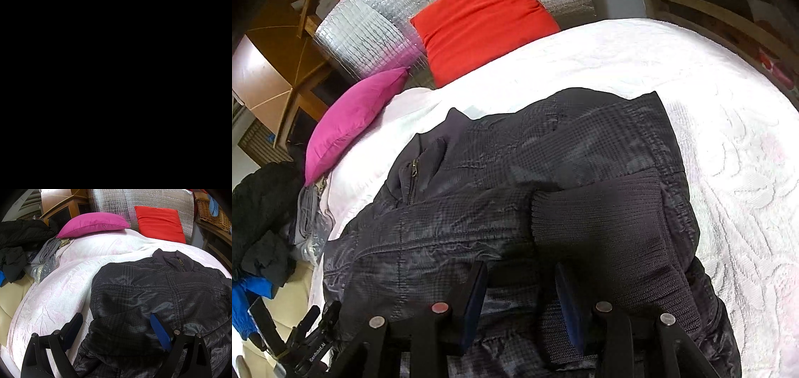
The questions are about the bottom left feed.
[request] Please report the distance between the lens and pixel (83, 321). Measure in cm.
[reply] I'd estimate 16.5 centimetres.
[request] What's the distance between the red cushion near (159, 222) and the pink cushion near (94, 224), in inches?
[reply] About 19.8 inches, straight-line.
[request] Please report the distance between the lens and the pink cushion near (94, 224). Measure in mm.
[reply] Looks like 331 millimetres.
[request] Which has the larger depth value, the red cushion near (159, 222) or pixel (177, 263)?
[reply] Farther: the red cushion near (159, 222)
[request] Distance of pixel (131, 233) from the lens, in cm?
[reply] 40.7 centimetres or so.
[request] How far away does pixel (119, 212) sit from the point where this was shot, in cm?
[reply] I'd estimate 60.3 centimetres.
